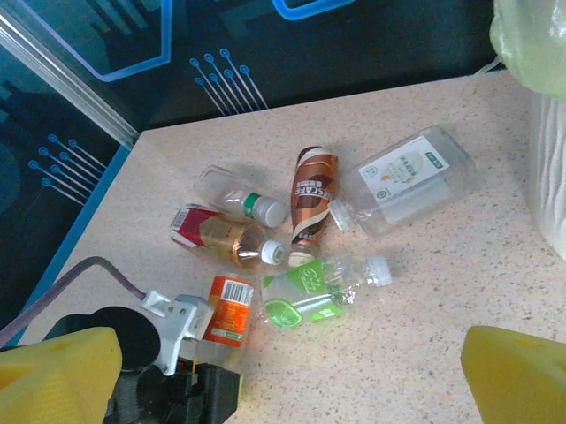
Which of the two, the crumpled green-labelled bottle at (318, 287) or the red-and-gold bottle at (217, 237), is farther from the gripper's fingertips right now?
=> red-and-gold bottle
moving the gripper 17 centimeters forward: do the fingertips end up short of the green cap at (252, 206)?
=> yes
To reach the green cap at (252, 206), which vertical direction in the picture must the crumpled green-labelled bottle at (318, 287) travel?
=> up
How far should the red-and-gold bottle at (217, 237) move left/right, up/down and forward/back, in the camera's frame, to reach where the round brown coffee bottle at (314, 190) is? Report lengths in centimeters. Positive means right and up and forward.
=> (12.7, 6.1, -1.9)
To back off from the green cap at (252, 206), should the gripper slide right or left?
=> right
